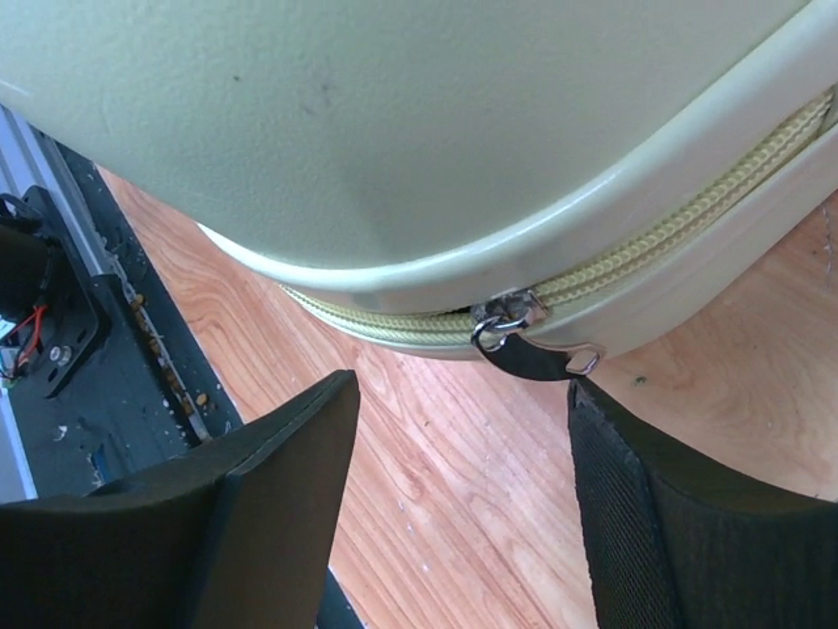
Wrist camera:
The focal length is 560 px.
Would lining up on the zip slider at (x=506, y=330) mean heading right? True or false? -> True
